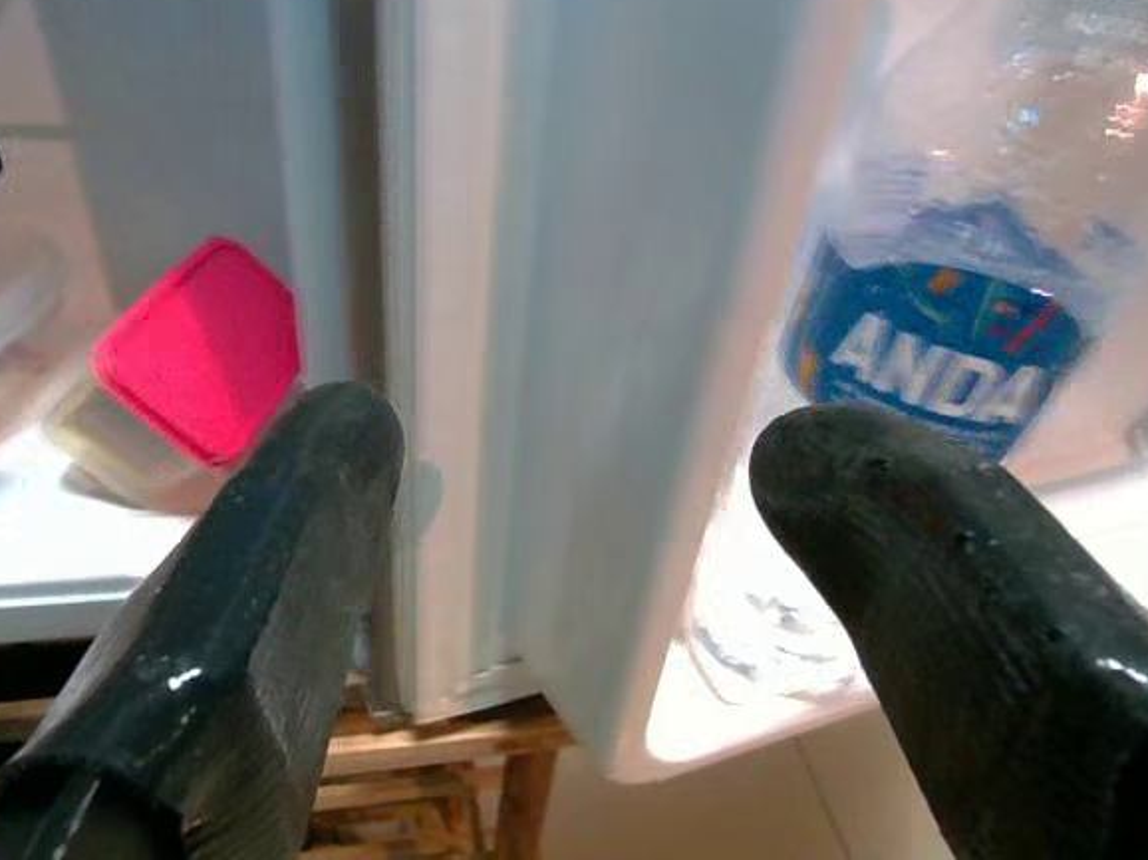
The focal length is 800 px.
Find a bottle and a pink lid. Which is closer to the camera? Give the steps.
Bottle: at (988, 243), depth ~ 15.6 cm
Pink lid: at (197, 358), depth ~ 28.9 cm
Compare the depths: 15.6 < 28.9
Closer to the camera: bottle
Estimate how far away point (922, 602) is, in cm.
7.1
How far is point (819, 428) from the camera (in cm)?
9.1
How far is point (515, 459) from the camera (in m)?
0.210
